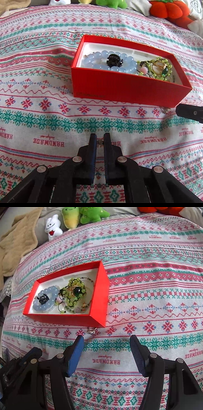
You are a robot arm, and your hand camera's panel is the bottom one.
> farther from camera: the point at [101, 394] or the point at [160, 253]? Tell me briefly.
It's the point at [160, 253].
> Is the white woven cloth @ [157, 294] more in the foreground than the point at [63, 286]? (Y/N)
Y
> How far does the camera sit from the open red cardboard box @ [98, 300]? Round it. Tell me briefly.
It's roughly 13 cm from the lens.
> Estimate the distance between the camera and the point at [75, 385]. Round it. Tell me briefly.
Around 12 cm.
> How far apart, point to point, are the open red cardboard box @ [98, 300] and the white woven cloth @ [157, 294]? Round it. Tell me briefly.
Somewhere around 10 cm.
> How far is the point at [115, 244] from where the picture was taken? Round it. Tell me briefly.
It's about 23 cm away.
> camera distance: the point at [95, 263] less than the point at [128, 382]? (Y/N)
N
